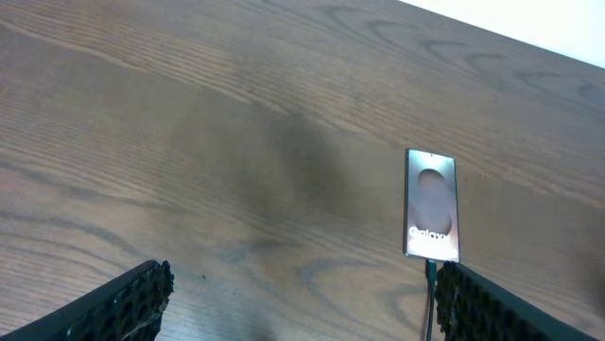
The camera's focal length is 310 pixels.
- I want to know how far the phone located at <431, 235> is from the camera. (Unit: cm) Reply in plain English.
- The z-distance from the camera to the phone located at <431, 235> is 42.0 cm.
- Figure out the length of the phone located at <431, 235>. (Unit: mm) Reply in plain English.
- Based on the photo, the length of the phone located at <431, 235> is estimated at 158 mm.
